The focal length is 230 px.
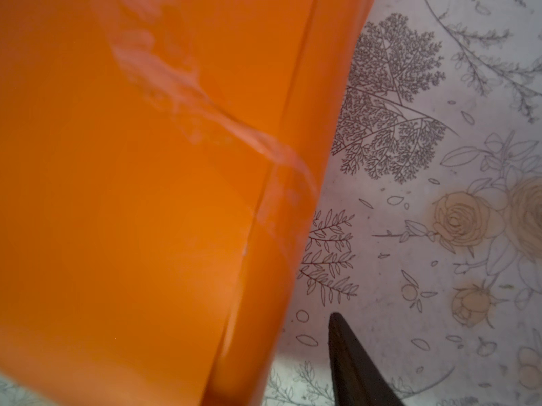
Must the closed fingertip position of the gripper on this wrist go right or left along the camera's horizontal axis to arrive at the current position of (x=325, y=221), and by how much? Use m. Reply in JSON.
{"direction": "right", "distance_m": 0.024}

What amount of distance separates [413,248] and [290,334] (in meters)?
0.076

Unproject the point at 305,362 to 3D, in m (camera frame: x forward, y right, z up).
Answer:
(0.117, 0.018, -0.076)

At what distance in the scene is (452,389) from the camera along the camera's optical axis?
106 millimetres

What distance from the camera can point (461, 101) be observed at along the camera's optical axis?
0.378 feet

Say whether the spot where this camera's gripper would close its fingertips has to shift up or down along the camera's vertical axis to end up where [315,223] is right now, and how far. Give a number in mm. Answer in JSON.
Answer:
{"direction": "up", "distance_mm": 38}

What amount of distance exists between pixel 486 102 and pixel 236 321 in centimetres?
15.7

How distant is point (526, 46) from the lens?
0.113 meters

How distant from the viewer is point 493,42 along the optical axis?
11.5cm

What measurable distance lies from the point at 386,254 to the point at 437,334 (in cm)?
4.3

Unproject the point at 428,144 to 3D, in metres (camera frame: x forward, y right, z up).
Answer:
(0.116, 0.085, 0.029)

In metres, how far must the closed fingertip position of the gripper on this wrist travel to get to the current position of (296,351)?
0.033

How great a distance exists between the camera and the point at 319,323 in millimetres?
117

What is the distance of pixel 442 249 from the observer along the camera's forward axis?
112mm

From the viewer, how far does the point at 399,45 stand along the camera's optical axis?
0.401 feet

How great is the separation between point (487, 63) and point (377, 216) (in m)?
0.100

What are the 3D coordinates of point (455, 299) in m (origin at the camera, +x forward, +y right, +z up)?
(0.109, 0.093, -0.045)

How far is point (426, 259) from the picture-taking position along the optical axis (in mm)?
112

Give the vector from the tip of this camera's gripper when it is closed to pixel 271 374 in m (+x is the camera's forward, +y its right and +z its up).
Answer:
(0.023, -0.005, -0.034)

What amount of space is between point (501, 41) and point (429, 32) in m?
0.039

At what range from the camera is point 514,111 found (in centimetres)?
11.1

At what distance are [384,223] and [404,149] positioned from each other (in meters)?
0.039
